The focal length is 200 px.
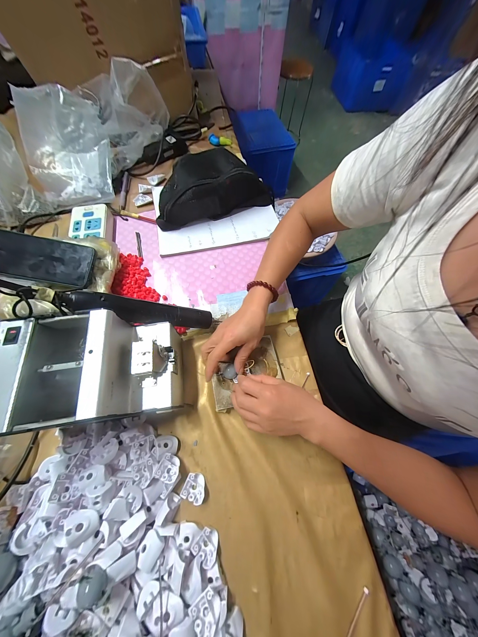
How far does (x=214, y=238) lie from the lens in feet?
1.576

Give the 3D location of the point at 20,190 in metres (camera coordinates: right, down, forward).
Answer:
(-0.546, -0.321, 0.503)

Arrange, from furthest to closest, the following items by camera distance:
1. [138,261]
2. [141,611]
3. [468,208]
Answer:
[138,261] → [141,611] → [468,208]

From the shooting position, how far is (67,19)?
19.78 inches

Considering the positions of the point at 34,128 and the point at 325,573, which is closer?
the point at 325,573

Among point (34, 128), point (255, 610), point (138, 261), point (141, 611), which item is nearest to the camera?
point (141, 611)

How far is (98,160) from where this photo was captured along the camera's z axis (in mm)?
525

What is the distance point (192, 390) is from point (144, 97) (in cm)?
82.8

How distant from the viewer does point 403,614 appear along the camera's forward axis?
478 mm

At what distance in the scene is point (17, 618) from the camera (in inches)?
8.46

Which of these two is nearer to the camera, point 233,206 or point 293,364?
point 293,364

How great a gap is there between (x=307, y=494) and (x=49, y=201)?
2.879 feet

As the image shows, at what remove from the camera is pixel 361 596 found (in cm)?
25.9

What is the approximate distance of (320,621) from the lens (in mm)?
251

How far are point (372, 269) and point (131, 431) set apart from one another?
0.387 metres

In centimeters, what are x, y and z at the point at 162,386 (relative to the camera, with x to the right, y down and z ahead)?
(-10.6, 9.4, 27.8)

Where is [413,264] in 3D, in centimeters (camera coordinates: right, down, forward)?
(17.1, -5.3, 19.8)

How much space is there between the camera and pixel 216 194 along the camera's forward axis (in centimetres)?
46.8

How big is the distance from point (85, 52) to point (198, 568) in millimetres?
1145

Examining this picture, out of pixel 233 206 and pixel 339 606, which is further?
pixel 233 206

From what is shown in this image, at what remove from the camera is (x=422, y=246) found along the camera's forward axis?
191mm

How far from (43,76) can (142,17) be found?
1.091ft

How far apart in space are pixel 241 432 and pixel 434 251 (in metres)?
0.334
